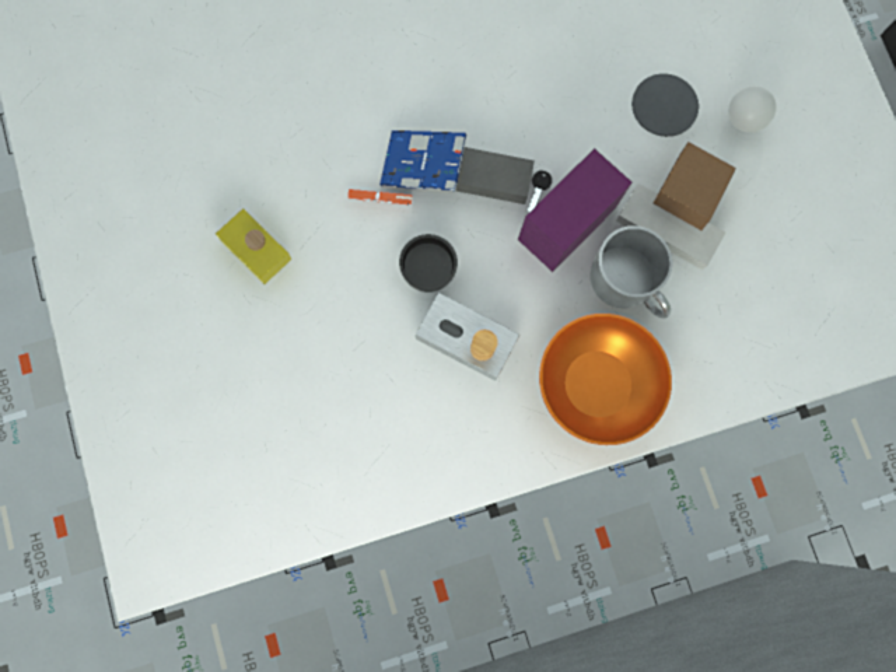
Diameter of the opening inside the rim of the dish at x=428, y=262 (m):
0.062 metres
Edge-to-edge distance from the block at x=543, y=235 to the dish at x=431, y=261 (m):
0.080 metres
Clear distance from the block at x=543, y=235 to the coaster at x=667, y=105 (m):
0.105 metres
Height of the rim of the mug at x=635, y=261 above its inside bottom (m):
0.060 metres
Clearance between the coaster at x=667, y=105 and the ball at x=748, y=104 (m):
0.036 metres
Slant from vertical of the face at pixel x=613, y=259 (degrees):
90 deg
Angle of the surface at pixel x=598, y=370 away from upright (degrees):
90 deg
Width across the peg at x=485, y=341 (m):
0.029 metres
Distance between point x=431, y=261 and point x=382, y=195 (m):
0.102 metres
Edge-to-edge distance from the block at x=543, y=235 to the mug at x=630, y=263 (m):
0.022 metres
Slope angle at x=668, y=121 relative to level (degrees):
0 deg
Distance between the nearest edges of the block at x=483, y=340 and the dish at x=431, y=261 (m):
0.006 metres
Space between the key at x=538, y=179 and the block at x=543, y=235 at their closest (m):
0.011 metres
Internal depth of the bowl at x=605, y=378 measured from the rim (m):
0.041 metres
